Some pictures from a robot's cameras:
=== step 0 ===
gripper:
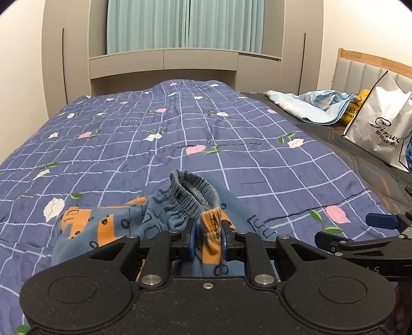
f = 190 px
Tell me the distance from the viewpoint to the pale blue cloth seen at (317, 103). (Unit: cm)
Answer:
It's roughly 91.7 centimeters from the lens.
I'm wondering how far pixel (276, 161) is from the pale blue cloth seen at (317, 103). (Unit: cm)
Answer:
It comes to 84.4 centimeters.
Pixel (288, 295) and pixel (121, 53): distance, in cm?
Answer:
Around 180.6 centimeters.
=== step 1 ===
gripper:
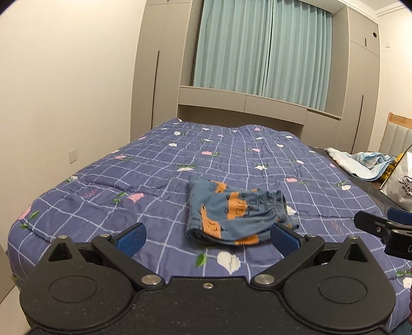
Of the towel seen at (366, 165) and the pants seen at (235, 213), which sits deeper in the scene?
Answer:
That's the towel.
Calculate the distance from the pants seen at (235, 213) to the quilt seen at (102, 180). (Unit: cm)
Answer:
It's about 34.0 centimeters.
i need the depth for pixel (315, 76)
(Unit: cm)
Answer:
194.0 centimeters or so.
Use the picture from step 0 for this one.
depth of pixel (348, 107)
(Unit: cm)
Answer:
Pixel (348, 107) sits about 73.3 centimeters away.
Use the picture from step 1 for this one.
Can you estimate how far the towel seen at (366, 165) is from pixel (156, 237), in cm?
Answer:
Estimated: 138.7 centimeters.
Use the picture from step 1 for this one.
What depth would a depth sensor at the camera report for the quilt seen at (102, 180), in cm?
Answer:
I'd estimate 44.5 centimeters.
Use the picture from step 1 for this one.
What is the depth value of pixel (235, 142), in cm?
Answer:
102.3 centimeters.
